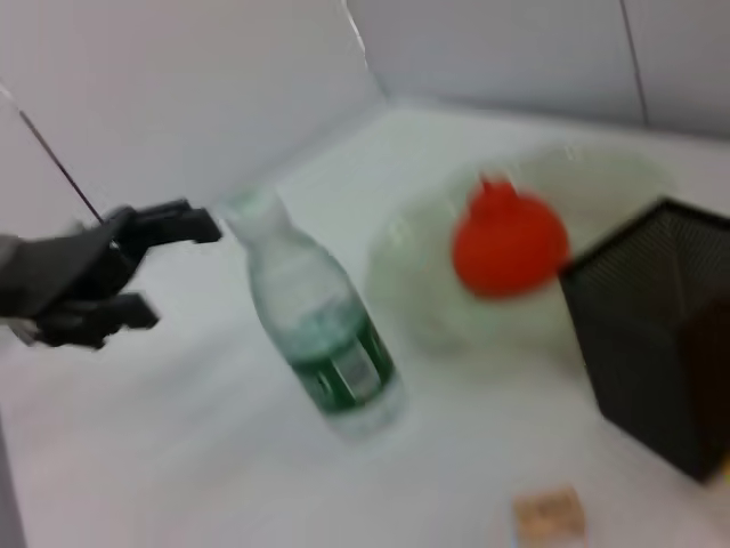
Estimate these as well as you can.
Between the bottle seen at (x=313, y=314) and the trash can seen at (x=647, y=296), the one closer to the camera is the trash can.
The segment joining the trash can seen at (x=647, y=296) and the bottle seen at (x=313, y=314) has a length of 178 mm.
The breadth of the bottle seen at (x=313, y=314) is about 57 mm.
